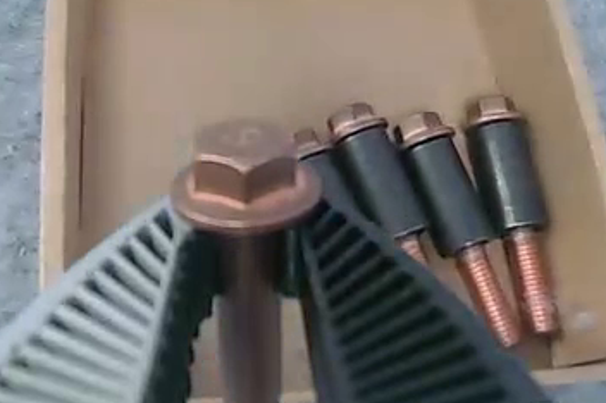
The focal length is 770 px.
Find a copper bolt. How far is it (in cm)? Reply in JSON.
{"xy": [524, 241], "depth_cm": 22.8}
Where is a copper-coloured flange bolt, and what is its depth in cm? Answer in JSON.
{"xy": [245, 188], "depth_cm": 10.5}
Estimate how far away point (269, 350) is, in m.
0.116
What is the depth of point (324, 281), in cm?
9.8
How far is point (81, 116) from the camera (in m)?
0.225
